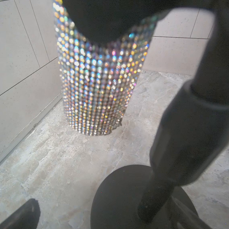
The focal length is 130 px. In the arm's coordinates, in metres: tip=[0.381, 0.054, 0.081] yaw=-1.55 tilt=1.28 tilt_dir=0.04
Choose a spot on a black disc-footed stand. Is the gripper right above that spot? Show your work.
Black disc-footed stand: pixel (125, 198)
Going straight down, the gripper lands at: (107, 224)
Offset right in the image ≈ 0.021 m
Offset up in the image ≈ 0.023 m
Image right, in the arm's axes = (cos(yaw), sin(yaw)) = (cos(-1.55), sin(-1.55)) = (0.021, -1.000)
Image up, in the arm's axes = (-sin(yaw), cos(yaw)) = (1.000, 0.021)
Move = offset right × image right + offset up × image up = 0.021 × (0.021, -1.000) + 0.023 × (1.000, 0.021) = (0.023, -0.021) m
Target = tip + move = (0.381, 0.054) + (0.023, -0.021) = (0.404, 0.033) m
Length of the move = √(0.023² + (-0.021)²) = 0.031 m
Lined up (within 0.02 m)? 0.031 ≥ 0.02, so no
